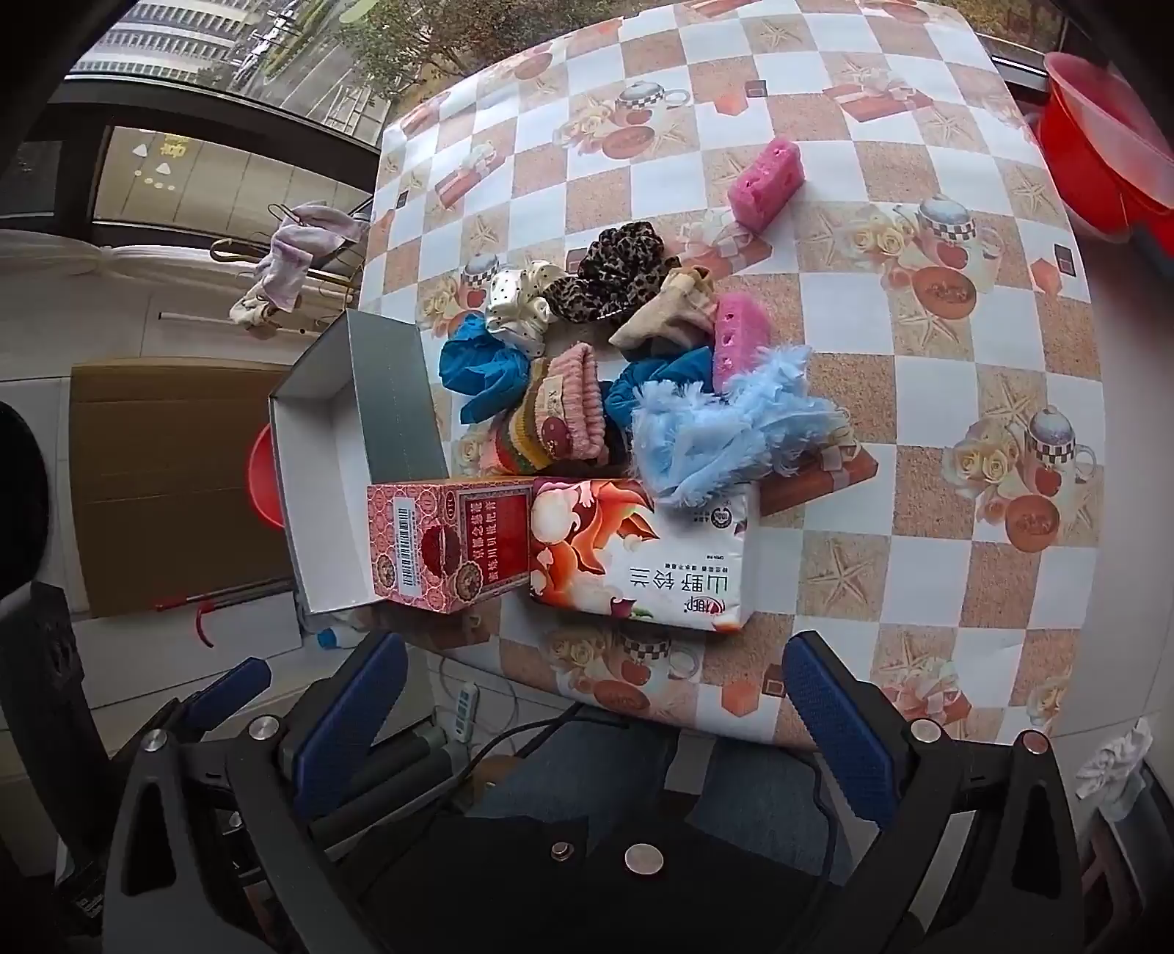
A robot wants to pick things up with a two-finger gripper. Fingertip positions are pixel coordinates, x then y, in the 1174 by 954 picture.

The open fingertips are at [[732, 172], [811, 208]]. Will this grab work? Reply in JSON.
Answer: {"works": true}

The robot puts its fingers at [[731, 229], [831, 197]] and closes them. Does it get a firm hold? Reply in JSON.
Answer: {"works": false, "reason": "slips"}

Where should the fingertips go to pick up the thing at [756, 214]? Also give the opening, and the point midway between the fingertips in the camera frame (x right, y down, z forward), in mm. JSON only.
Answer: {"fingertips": [[719, 204], [819, 175]], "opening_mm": 84, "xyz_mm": [133, -234, 260]}

